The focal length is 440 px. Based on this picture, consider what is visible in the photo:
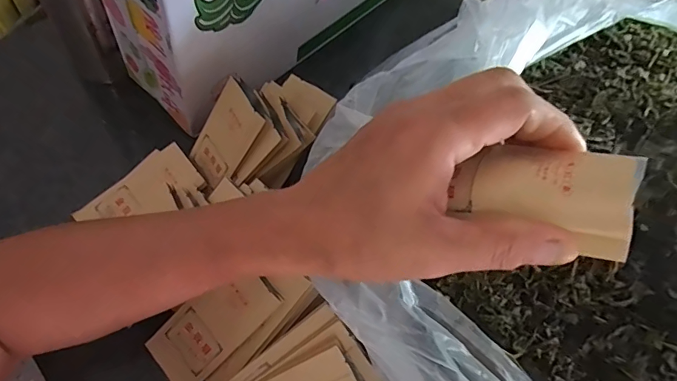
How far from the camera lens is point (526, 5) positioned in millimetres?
283

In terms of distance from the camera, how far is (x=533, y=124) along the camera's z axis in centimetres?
20.0

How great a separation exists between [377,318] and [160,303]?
0.414 ft

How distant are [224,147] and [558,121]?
0.24m

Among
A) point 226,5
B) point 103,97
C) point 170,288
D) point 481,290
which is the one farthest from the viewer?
point 103,97

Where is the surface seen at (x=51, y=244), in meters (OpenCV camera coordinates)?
(-0.173, 0.032, 0.242)

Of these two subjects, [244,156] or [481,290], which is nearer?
[481,290]

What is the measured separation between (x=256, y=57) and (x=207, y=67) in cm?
6.2

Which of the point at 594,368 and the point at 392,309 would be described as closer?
the point at 392,309

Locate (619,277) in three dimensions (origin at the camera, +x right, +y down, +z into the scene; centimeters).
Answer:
(15.0, 4.8, 26.5)

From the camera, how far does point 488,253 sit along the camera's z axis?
0.19 metres

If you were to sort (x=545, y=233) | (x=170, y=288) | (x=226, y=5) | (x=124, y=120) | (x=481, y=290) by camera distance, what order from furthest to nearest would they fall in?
(x=124, y=120), (x=226, y=5), (x=481, y=290), (x=170, y=288), (x=545, y=233)

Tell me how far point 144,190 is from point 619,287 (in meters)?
0.34

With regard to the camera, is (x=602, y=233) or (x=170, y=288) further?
(x=170, y=288)

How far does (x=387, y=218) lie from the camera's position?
189 millimetres

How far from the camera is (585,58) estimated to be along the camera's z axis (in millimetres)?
330

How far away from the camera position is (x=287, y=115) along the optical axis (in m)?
0.36

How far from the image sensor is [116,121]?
485 millimetres

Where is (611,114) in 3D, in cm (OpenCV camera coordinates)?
(14.7, -4.1, 26.7)

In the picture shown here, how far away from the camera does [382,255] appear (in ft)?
0.64

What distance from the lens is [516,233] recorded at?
0.19m

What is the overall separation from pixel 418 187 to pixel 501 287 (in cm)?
10.5
